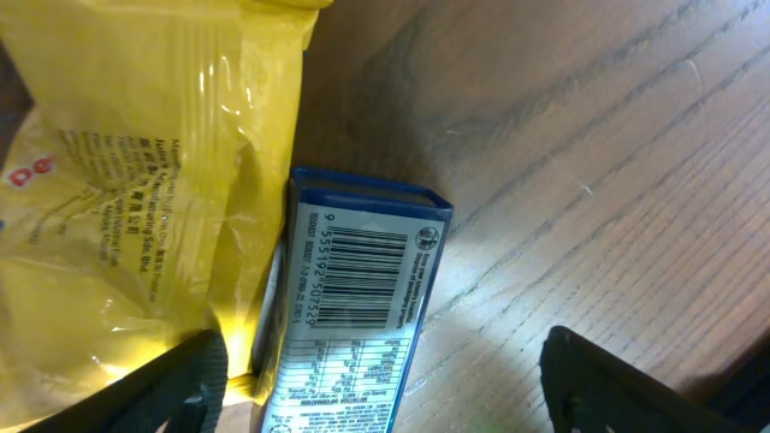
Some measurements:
**from the fingertips, is the yellow snack packet at (146, 173) under 9 cm away**
yes

